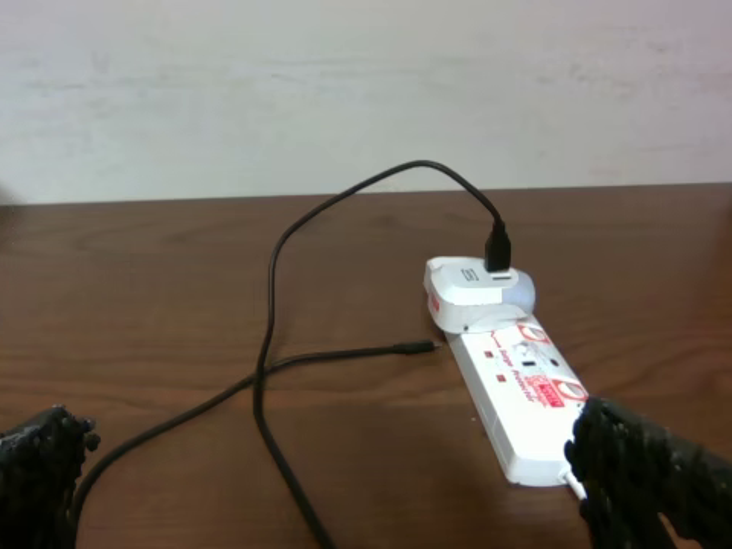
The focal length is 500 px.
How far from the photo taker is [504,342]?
345 mm

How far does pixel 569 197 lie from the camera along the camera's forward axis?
61.2 cm

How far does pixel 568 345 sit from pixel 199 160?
434mm

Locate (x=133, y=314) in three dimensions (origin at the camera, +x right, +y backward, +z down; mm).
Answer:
(-192, -390, 33)

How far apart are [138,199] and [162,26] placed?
20.0cm

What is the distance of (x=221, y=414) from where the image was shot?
12.05 inches

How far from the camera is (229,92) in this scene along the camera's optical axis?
20.92 inches

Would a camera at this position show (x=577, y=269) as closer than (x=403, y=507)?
No

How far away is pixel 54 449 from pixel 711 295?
19.29 inches

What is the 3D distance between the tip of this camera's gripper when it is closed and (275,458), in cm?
20.2

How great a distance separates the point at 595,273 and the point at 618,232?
0.098 m

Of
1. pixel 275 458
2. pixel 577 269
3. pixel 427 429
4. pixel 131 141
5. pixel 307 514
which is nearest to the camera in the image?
pixel 307 514

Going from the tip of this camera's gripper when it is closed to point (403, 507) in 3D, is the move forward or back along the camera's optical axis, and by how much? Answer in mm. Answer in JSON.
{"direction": "forward", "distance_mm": 164}

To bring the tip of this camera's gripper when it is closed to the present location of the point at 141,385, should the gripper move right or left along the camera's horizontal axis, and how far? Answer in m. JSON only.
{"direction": "left", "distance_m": 0.144}

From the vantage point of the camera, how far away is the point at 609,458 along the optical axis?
0.089m

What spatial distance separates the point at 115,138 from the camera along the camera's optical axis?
0.539 m

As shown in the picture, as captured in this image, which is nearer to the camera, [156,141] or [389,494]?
[389,494]

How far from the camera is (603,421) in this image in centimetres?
9.1

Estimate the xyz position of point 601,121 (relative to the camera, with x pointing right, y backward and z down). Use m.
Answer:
(0.273, -0.605, -0.179)

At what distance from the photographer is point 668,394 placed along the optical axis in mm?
335

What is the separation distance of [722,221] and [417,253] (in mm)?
335

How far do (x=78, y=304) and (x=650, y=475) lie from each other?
0.431 meters

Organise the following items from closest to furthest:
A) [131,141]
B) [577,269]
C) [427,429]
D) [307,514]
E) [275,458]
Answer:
[307,514] → [275,458] → [427,429] → [577,269] → [131,141]

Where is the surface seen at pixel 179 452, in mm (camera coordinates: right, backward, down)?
(-110, -280, 104)

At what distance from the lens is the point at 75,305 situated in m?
0.398

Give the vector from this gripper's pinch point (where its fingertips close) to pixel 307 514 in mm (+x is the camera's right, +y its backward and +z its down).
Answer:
(-20, -156, 88)

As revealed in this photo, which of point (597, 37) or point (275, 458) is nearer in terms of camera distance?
point (275, 458)
